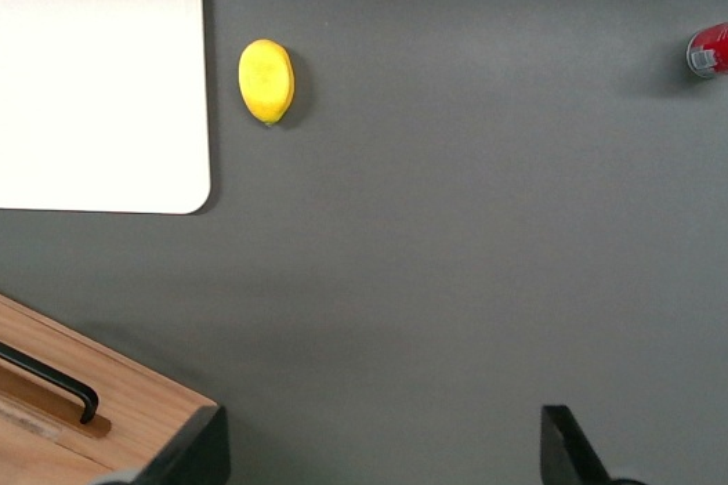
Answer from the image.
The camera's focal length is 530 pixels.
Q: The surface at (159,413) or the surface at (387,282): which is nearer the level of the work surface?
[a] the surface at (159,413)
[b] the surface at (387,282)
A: b
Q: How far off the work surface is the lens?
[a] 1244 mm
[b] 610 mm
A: b
